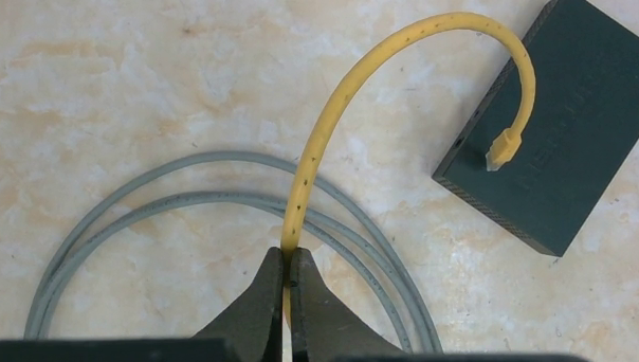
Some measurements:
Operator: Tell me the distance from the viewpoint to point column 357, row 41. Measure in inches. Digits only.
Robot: 13.5
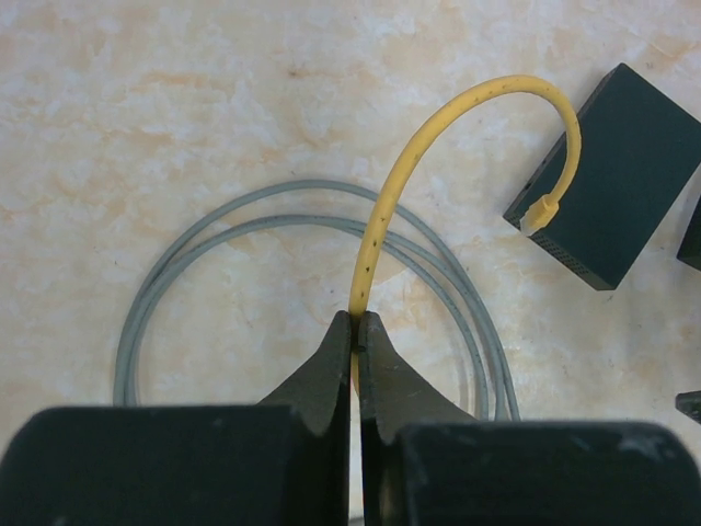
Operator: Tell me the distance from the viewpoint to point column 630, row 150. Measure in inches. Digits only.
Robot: 14.6
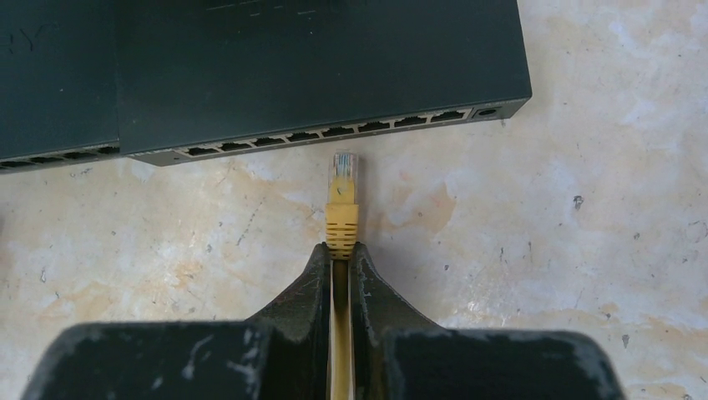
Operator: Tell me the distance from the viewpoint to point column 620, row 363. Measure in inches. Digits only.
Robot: 5.5
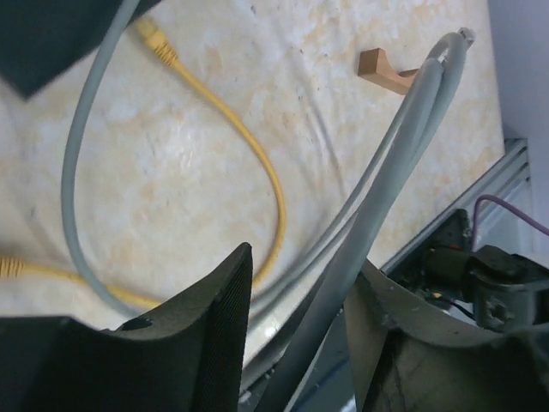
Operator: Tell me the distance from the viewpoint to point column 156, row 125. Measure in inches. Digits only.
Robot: 10.8
